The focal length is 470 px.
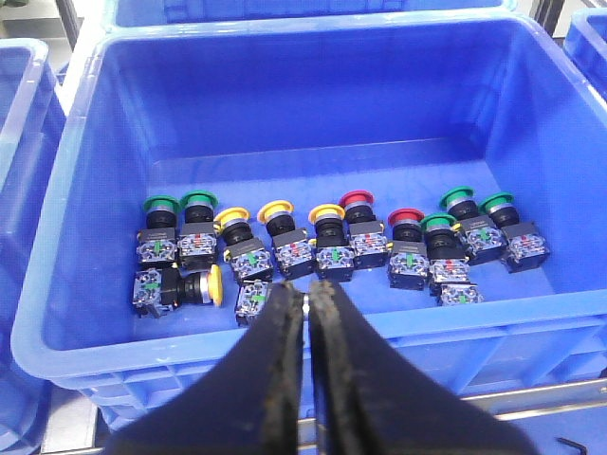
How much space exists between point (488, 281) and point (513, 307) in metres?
0.20

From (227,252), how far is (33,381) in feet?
0.59

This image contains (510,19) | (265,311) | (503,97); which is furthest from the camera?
(503,97)

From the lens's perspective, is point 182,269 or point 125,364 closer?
point 125,364

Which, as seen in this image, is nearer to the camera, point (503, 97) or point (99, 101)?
point (99, 101)

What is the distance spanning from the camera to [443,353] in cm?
30.4

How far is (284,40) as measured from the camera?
17.75 inches

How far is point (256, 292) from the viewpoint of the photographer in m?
0.41

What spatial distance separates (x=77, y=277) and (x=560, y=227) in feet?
1.34

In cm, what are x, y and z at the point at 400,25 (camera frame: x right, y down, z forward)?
(9.4, -17.8, 45.7)

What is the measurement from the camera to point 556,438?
0.37m

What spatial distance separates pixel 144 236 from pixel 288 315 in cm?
38.2

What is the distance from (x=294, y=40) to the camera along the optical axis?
1.484 feet

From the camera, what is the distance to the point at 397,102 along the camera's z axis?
53.2 cm

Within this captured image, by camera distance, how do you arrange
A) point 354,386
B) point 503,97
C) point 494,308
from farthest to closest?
point 503,97
point 494,308
point 354,386

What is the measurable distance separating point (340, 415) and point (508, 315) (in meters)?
0.23

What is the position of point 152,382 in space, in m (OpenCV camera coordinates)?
(-0.090, 0.103, 0.279)

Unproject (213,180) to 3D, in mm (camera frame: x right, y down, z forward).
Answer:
(-103, -31, 534)

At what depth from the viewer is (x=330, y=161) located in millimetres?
558

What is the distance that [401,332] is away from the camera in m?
0.26

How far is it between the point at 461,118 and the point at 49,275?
468 millimetres

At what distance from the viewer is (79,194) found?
0.33 m

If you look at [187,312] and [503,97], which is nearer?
[187,312]
